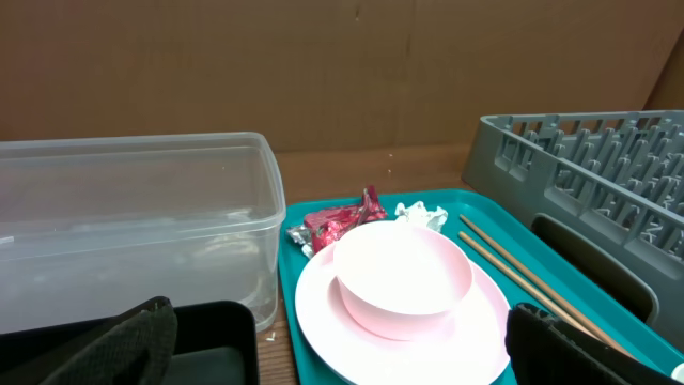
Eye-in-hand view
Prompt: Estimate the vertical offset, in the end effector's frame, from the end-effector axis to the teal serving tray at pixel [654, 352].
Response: 17.6 cm down

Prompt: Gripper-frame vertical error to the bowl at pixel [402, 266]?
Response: 14.3 cm down

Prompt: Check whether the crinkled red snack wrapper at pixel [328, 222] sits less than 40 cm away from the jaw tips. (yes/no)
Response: yes

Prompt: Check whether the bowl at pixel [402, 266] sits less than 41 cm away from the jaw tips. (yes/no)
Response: yes

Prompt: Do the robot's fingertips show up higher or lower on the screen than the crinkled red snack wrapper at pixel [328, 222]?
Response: lower

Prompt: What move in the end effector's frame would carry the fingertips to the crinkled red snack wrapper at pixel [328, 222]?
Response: 1.6 cm to the left, then 12.7 cm down, then 26.1 cm forward

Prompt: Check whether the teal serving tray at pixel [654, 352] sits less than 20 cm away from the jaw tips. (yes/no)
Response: no

